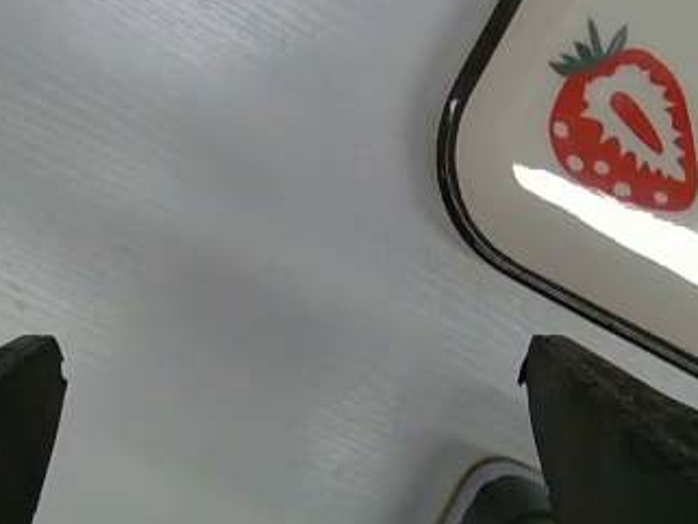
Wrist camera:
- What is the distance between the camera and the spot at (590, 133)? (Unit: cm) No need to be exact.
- around 28 centimeters
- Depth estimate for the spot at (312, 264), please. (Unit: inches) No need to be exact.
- around 11 inches
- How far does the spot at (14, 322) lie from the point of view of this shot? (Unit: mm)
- around 275 millimeters
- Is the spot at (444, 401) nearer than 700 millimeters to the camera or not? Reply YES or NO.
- YES
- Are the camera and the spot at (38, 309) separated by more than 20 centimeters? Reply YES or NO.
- YES
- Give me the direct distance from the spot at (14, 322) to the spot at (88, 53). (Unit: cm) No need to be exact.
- around 9 centimeters
